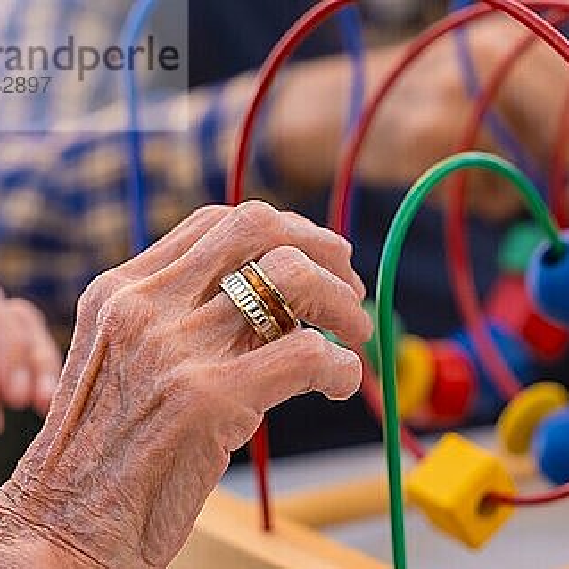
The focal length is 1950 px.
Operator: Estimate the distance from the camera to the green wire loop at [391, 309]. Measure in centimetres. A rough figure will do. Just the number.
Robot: 59
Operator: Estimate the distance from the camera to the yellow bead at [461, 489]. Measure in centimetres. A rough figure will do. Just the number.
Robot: 62
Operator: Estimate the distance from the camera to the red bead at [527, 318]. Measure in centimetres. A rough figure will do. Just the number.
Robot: 83
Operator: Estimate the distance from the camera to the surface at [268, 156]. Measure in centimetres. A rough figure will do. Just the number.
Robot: 93
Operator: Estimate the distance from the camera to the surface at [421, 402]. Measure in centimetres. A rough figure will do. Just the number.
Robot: 79
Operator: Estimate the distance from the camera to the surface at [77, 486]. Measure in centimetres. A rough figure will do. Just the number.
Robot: 51
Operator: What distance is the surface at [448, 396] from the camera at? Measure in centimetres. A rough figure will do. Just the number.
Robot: 80
